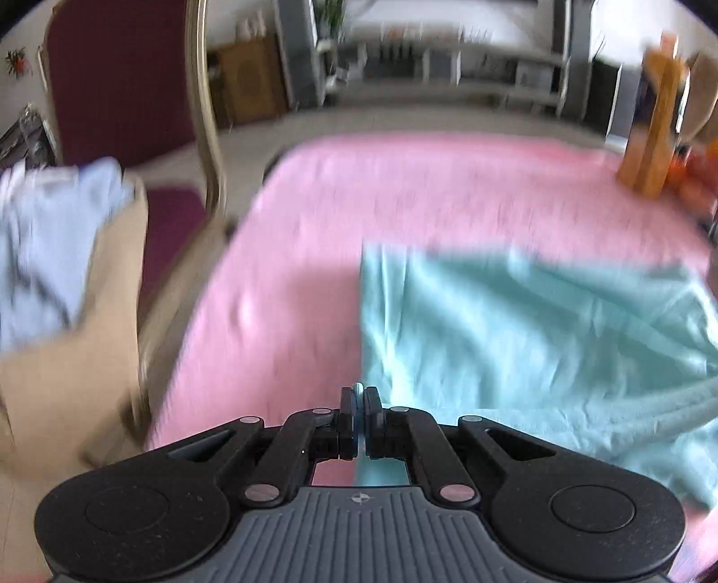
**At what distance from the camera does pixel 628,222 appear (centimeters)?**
33.2 cm

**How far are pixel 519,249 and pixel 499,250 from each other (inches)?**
0.9 in

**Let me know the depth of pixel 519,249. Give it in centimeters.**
30.4 cm

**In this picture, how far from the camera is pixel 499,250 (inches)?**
12.1 in

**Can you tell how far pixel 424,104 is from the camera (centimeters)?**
189.5 cm

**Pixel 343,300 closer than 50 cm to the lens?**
yes

